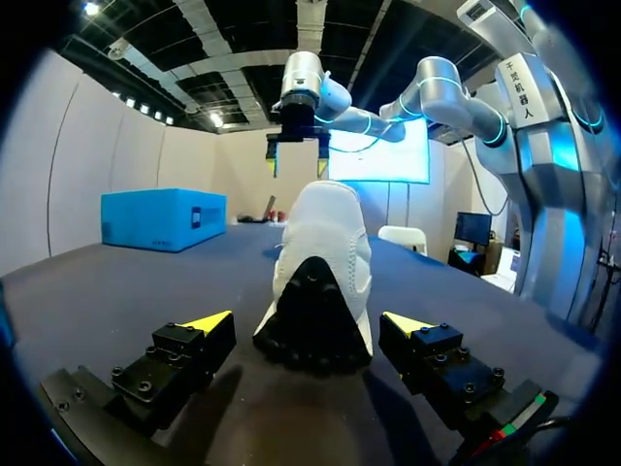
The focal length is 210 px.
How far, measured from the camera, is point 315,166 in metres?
2.353

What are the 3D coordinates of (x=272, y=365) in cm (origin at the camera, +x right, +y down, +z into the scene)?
(-2.6, 8.9, 12.2)

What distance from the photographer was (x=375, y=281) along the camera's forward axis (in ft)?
1.032

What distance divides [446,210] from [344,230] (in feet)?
9.070

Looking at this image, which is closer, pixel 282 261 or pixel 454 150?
pixel 282 261

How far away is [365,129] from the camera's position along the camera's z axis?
0.653 m

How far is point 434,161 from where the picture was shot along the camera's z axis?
2.108m

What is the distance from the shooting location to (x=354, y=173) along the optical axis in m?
1.958

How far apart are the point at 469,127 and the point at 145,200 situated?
0.841m

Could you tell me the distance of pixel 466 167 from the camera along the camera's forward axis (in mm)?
2207

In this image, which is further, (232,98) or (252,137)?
(232,98)

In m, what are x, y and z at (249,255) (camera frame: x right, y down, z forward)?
(-0.126, 0.039, 0.426)

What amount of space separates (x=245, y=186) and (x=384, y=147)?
172.3 centimetres

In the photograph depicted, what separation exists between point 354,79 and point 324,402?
5421mm

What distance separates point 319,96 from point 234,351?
49.2 centimetres

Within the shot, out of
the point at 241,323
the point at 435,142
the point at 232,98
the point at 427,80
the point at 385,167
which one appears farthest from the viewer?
the point at 232,98

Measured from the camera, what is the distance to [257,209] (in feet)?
8.217

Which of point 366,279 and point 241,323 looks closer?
point 366,279

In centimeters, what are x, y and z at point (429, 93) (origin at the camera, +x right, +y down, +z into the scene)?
(29.6, -35.4, 34.5)

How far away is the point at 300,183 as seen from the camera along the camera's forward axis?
2.394 meters

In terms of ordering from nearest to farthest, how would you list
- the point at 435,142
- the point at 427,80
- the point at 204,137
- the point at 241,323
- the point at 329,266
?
the point at 329,266 < the point at 241,323 < the point at 427,80 < the point at 435,142 < the point at 204,137

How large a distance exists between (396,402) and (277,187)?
8.195 feet

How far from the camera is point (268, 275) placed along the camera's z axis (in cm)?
31.8
